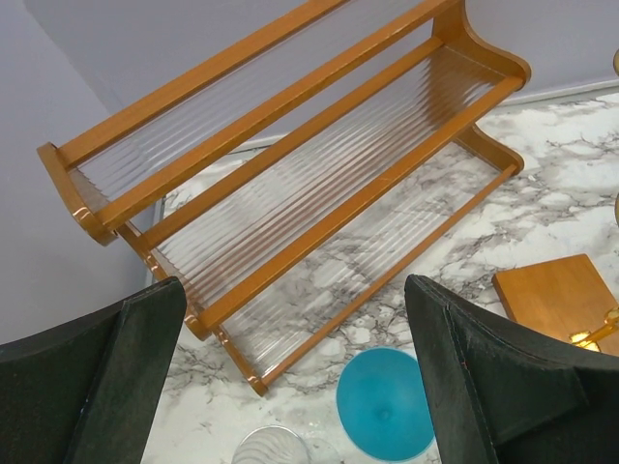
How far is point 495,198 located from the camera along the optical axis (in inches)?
22.29

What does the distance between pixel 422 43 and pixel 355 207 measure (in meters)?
0.294

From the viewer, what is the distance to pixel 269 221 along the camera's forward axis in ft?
1.973

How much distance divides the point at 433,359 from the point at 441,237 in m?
0.453

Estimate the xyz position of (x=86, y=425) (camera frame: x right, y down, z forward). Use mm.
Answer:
(-51, 42, 84)

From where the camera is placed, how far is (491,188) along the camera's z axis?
546mm

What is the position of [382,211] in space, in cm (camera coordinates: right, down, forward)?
(10.6, -4.0, 58.1)

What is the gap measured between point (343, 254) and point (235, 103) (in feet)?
0.900

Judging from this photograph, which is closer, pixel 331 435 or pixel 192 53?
pixel 331 435

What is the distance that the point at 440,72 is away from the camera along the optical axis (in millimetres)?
548

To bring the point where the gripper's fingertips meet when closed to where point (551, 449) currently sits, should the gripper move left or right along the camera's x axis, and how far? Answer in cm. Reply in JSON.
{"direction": "right", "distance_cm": 4.8}

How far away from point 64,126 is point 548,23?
2.330 feet

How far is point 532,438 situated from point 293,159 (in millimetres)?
617

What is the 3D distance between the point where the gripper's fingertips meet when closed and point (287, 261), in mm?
230

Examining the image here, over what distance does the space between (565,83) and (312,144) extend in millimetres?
458

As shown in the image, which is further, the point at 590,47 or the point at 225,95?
the point at 590,47

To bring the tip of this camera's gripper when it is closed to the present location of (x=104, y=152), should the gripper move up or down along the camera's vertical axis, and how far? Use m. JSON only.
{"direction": "up", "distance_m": 0.089}

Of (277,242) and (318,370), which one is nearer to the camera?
(318,370)

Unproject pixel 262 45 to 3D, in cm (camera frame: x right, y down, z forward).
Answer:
(-4.6, -17.5, 34.4)

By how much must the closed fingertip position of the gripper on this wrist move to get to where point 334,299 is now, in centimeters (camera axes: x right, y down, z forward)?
(3.6, 6.6, 37.1)

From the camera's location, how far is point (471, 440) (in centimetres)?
9.1

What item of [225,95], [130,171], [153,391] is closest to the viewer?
[153,391]

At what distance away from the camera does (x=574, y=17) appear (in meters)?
0.564

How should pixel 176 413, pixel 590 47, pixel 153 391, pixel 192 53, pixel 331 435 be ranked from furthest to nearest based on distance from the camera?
1. pixel 590 47
2. pixel 192 53
3. pixel 176 413
4. pixel 331 435
5. pixel 153 391

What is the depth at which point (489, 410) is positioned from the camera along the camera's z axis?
8.2cm

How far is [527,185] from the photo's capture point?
0.570 metres

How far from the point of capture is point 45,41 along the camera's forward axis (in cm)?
49.3
